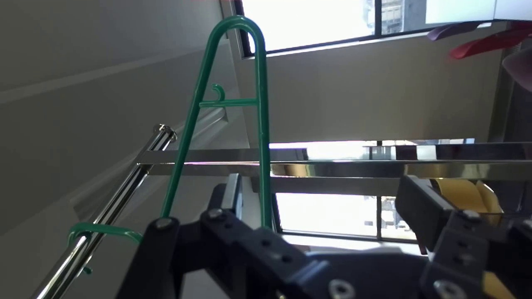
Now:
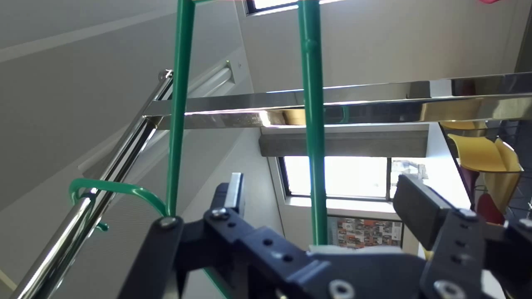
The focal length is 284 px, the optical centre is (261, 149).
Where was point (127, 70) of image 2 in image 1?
[125, 109]
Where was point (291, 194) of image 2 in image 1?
[283, 231]
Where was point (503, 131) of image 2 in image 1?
hidden
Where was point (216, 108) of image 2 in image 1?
[198, 160]
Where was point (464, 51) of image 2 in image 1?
[444, 97]
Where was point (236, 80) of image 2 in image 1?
[230, 119]
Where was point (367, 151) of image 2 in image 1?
[357, 189]
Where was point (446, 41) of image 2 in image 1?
[426, 88]
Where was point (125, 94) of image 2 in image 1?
[121, 131]
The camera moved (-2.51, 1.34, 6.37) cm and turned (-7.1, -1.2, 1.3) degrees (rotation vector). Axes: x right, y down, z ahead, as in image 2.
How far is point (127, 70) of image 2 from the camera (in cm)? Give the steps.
In image 1: (125, 109)
Lens distortion: small
Without the rotation = (125, 109) rotated by (7.1, 1.2, -1.3) degrees = (128, 76)
Parallax in y = 76 - 70 = 6 px, too small to triangulate
Estimated depth ≈ 137.5 cm
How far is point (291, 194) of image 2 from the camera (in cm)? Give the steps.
In image 1: (283, 231)
Lens distortion: small
Without the rotation = (283, 231) rotated by (7.1, 1.2, -1.3) degrees = (290, 194)
Parallax in x = 290 - 291 = -1 px, too small to triangulate
Estimated depth ≈ 492.3 cm
